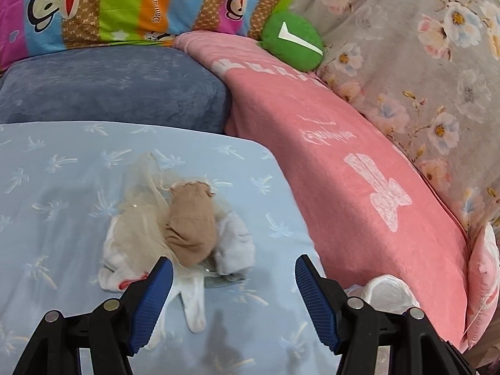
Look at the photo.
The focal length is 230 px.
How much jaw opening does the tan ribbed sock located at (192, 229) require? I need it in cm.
5.1 cm, roughly.

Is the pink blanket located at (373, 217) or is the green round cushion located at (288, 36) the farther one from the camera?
The green round cushion, I'd say.

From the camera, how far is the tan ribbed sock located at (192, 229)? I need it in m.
About 0.215 m.

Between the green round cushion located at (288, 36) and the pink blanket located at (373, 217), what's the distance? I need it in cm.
97.2 cm

